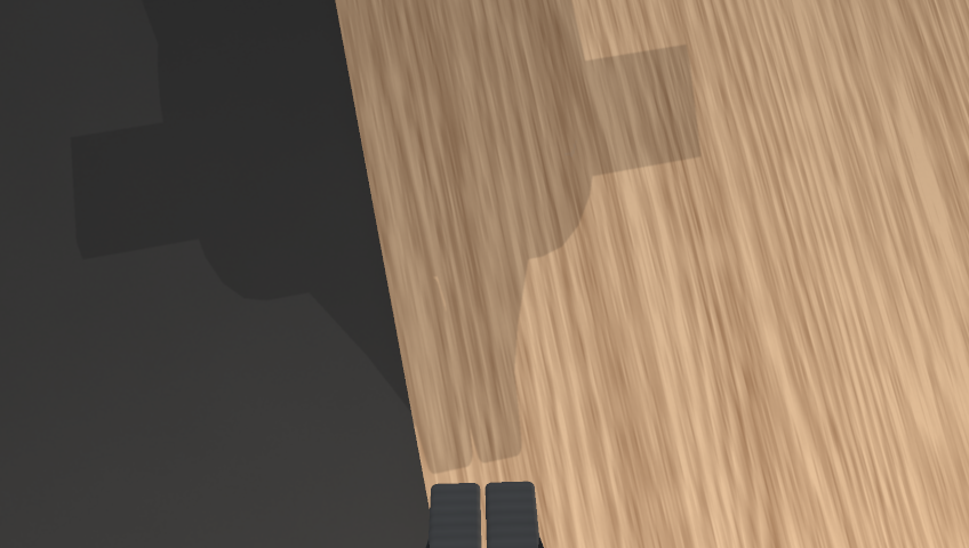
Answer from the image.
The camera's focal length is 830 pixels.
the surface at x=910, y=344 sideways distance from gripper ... 9.5 cm to the right
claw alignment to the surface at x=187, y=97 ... 6.2 cm to the left / 6.0 cm up
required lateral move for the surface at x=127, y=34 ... left
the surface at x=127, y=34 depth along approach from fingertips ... 6.6 cm
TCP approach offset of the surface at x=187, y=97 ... 5.8 cm
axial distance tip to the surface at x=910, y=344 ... 3.4 cm
